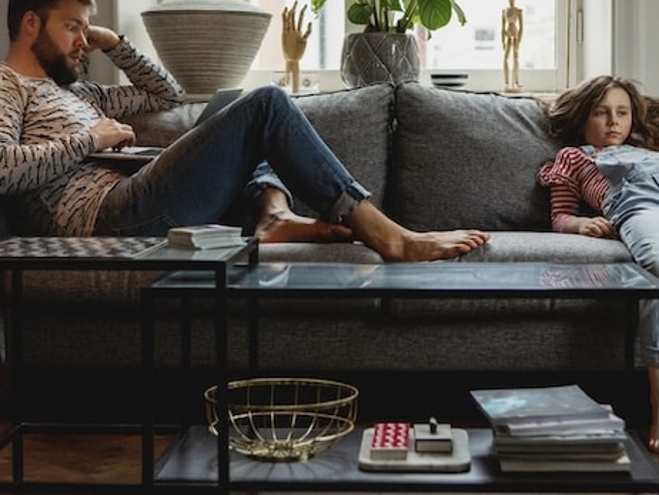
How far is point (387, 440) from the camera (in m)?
1.838
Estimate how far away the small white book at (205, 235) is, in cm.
199.6
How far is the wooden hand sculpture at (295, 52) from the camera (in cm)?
383.0
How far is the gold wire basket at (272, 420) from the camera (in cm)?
195.3
